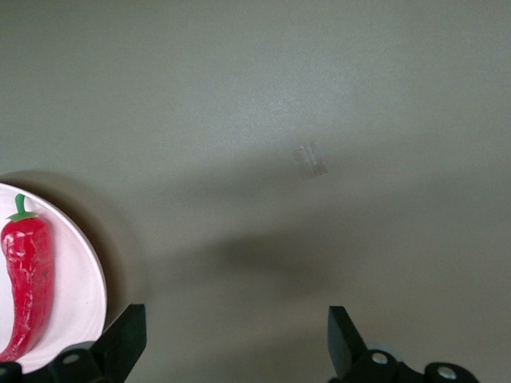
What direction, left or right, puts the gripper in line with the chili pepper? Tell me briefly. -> The chili pepper? left.
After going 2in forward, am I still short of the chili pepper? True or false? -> true
